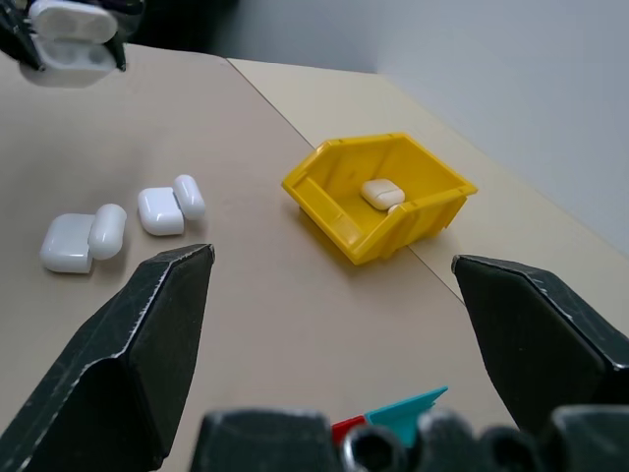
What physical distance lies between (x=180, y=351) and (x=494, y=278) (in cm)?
6.5

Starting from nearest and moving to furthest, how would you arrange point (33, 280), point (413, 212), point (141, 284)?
1. point (141, 284)
2. point (33, 280)
3. point (413, 212)

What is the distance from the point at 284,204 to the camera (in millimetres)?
409

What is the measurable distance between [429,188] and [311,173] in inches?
5.74

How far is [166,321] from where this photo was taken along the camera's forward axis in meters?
0.068

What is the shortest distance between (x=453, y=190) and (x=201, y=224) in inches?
9.72

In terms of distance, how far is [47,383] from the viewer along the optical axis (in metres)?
0.053

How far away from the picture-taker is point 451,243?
449mm

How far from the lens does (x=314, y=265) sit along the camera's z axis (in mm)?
351

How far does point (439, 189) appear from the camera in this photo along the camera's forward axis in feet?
1.406

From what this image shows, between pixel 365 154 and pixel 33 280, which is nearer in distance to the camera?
pixel 33 280

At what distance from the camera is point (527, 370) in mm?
72

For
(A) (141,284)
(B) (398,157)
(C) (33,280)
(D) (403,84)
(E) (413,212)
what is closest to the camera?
(A) (141,284)

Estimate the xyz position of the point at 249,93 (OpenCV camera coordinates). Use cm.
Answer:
(-9.3, -22.0, 60.2)

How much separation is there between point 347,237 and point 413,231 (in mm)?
79

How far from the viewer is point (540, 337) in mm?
68

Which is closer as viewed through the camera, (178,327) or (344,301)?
(178,327)

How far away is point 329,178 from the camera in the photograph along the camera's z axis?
1.329 ft

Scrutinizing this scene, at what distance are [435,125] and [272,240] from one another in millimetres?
536

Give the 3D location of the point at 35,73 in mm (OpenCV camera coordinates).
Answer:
(-178, -106, 251)

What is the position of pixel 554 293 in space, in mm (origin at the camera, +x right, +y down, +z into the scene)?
(43, 10, 67)

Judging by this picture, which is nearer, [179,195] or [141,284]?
[141,284]
